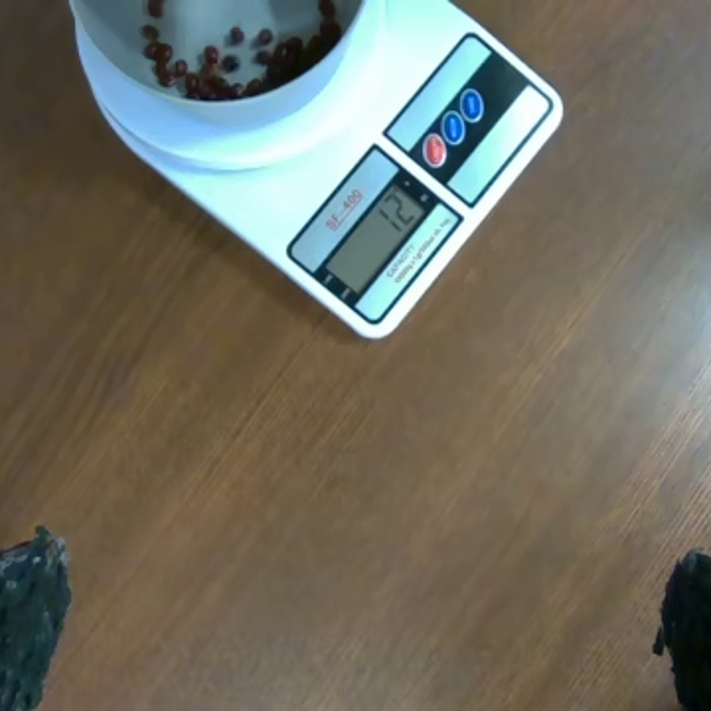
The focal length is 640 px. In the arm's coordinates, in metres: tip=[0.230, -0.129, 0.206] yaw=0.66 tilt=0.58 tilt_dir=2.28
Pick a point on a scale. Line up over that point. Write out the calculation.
Scale: at (356, 188)
Where the gripper would land: (388, 480)
Offset right in the image ≈ -0.015 m
Offset up in the image ≈ 0.137 m
Image right, in the arm's axes = (cos(yaw), sin(yaw)) = (cos(0.66), sin(0.66)) = (0.790, 0.613)
Image up, in the arm's axes = (-sin(yaw), cos(yaw)) = (-0.613, 0.790)
Move = offset right × image right + offset up × image up = -0.015 × (0.790, 0.613) + 0.137 × (-0.613, 0.790) = (-0.096, 0.099) m
Target = tip + move = (0.230, -0.129) + (-0.096, 0.099) = (0.134, -0.030) m
Length of the move = √((-0.096)² + 0.099²) = 0.138 m
Lined up already (within 0.02 m)? 0.138 ≥ 0.02, so no
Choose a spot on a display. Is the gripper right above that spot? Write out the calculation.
Display: at (395, 216)
Where the gripper would land: (388, 480)
Offset right in the image ≈ 0.003 m
Offset up in the image ≈ 0.124 m
Image right, in the arm's axes = (cos(yaw), sin(yaw)) = (cos(0.66), sin(0.66)) = (0.790, 0.613)
Image up, in the arm's axes = (-sin(yaw), cos(yaw)) = (-0.613, 0.790)
Move = offset right × image right + offset up × image up = 0.003 × (0.790, 0.613) + 0.124 × (-0.613, 0.790) = (-0.074, 0.100) m
Target = tip + move = (0.230, -0.129) + (-0.074, 0.100) = (0.156, -0.029) m
Length of the move = √((-0.074)² + 0.100²) = 0.124 m
Lined up (within 0.02 m)? 0.124 ≥ 0.02, so no
